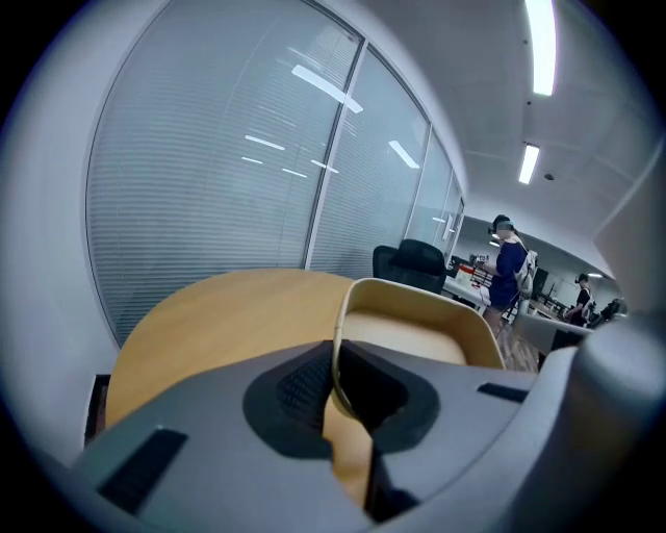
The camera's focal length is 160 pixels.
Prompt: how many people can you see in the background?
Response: Two people are visible in the background.

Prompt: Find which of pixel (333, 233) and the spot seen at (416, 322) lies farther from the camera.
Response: pixel (333, 233)

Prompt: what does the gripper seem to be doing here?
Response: It seems to be gripping or reaching for the edge of a tan tray-like object at the wooden table.

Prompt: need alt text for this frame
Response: Fisheye view of an office with a wooden table, a tan open tray, glass partitions with blinds, and people in the background.

